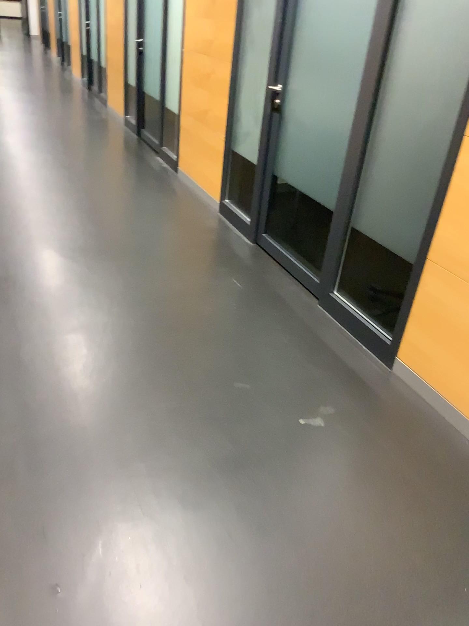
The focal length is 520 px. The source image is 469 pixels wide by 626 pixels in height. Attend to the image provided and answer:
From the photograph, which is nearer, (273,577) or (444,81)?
(273,577)

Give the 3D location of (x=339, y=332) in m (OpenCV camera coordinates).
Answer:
(0.55, 0.14, 2.70)

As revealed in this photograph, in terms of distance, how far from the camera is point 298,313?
2.86 meters

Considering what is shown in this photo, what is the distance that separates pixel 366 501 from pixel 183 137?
11.6ft

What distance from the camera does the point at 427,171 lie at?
215cm

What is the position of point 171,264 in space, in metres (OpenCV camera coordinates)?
(-0.39, -0.26, 3.24)

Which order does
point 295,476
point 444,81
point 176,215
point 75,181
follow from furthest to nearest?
point 75,181 → point 176,215 → point 444,81 → point 295,476

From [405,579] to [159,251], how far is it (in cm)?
240

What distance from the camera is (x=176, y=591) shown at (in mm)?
1423

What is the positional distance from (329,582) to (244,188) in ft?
9.98

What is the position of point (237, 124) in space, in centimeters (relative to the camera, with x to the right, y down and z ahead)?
(3, -138, 396)

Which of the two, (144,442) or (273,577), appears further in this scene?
(144,442)

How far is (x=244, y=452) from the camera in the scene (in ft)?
6.27

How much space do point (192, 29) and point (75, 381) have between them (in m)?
3.16

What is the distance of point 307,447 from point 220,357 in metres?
0.65

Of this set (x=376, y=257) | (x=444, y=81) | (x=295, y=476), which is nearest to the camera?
(x=295, y=476)

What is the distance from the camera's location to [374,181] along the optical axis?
98.3 inches

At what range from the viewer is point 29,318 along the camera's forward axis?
2.53 metres

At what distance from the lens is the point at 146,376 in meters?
2.24

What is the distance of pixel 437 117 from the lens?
2070mm

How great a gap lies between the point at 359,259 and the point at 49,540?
272cm

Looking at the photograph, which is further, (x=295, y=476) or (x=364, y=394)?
(x=364, y=394)

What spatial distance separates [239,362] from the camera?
2410 mm
